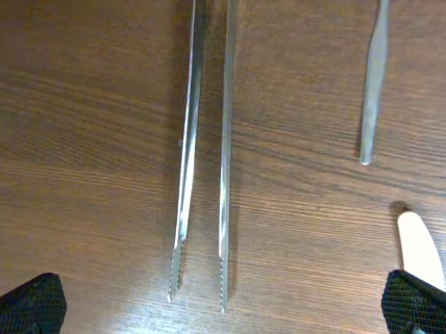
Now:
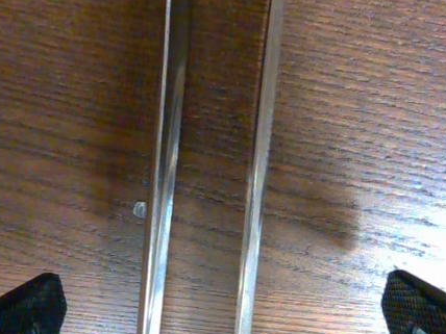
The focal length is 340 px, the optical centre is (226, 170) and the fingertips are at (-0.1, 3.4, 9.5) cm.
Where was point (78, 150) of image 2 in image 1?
[158, 116]
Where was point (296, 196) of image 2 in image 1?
[249, 136]
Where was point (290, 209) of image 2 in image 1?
[247, 143]
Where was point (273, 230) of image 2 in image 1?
[240, 154]
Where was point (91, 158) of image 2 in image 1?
[163, 120]
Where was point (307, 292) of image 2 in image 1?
[259, 187]
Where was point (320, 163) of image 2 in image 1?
[258, 121]
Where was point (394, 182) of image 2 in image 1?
[294, 130]
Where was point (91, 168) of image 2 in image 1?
[163, 124]
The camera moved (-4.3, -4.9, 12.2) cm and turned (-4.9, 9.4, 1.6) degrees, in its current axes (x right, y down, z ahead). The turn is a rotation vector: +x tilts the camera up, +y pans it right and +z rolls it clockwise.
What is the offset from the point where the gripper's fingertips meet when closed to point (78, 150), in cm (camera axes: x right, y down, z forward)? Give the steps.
In image 1: (158, 116)
Lens distortion: small
Corrected for the turn = (158, 116) rotated by (4.9, -9.4, -1.6) degrees = (94, 85)
Parallax in y = 85 - 150 = -65 px
Pixels from centre = 85 - 170 = -85 px
Depth = (focal length * move down - pixels from centre * move ahead) / parallax = (340 * (-4.9) - (-85) * 12.2) / (-65) = (-1666 - (-1037)) / (-65) = -629 / (-65) = 9.7 cm
Right of the camera = (x - centre x) * depth / focal length = (78 - 226) * 9.7 / 340 = -4.2 cm
Down from the camera = (y - centre y) * depth / focal length = (150 - 170) * 9.7 / 340 = -0.6 cm
From the fingertips = (right, down, depth) - fingertips = (-4.2, -0.6, 9.7) - (-0.1, 3.4, 9.5) = (-4.1, -4.0, 0.2) cm
Would closing now pinch that exact spot? no
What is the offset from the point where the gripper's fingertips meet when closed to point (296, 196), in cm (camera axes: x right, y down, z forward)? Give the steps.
In image 1: (249, 136)
Lens distortion: small
Corrected for the turn = (249, 136) rotated by (4.9, -9.4, -1.6) degrees = (192, 106)
Parallax in x = 192 - 296 = -104 px
Pixels from centre = 192 - 226 = -34 px
Depth = (focal length * move right - pixels from centre * move ahead) / parallax = (340 * (-4.3) - (-34) * 12.2) / (-104) = (-1462 - (-414.8)) / (-104) = -1047.2 / (-104) = 10.1 cm
Right of the camera = (x - centre x) * depth / focal length = (296 - 226) * 10.1 / 340 = 2.1 cm
Down from the camera = (y - centre y) * depth / focal length = (196 - 170) * 10.1 / 340 = 0.8 cm
From the fingertips = (right, down, depth) - fingertips = (2.1, 0.8, 10.1) - (-0.1, 3.4, 9.5) = (2.2, -2.6, 0.6) cm
Would closing now pinch that exact spot? no
